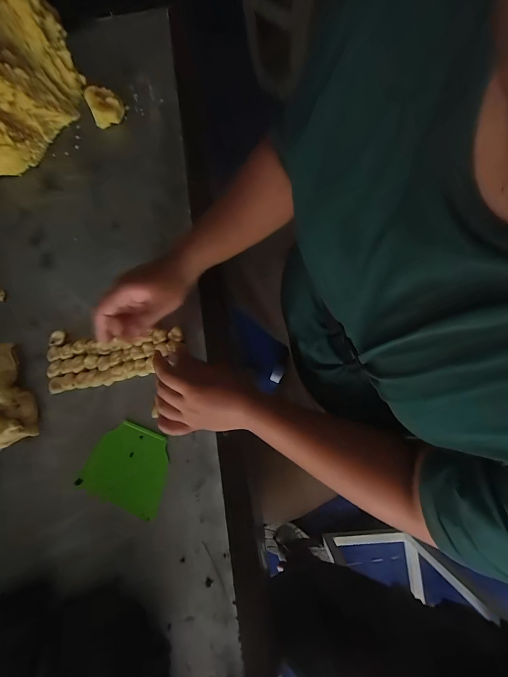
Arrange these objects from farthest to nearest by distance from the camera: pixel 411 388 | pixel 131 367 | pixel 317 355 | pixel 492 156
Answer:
pixel 131 367 > pixel 317 355 > pixel 411 388 > pixel 492 156

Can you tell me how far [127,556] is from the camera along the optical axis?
0.398m

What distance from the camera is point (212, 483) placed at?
41.3 cm

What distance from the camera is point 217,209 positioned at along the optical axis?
36.8 centimetres

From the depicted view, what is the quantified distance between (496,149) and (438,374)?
131mm

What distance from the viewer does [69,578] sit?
1.266 ft

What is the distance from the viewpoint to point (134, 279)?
0.362 m

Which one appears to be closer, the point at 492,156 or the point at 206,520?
the point at 492,156

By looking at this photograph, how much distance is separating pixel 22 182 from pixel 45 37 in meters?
0.226

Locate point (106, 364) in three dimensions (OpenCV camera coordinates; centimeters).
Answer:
(-21.7, 3.9, 44.4)

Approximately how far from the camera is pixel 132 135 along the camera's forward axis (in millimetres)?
563

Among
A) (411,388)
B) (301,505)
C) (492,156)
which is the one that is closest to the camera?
(492,156)

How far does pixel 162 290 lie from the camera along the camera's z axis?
370 mm

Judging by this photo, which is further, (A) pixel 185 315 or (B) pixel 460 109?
(A) pixel 185 315

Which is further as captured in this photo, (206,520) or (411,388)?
(206,520)

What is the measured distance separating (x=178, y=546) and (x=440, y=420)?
0.371 m

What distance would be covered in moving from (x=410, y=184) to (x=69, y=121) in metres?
0.635

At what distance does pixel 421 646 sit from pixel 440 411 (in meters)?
0.473

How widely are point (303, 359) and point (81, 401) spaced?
34.4 cm

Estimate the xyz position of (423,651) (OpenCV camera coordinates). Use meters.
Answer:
(0.243, 0.449, 0.433)

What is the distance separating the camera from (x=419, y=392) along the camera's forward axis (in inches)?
8.71

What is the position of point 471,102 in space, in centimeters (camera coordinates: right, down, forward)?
(11.7, -12.7, 16.3)

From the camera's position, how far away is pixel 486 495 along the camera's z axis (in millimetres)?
211
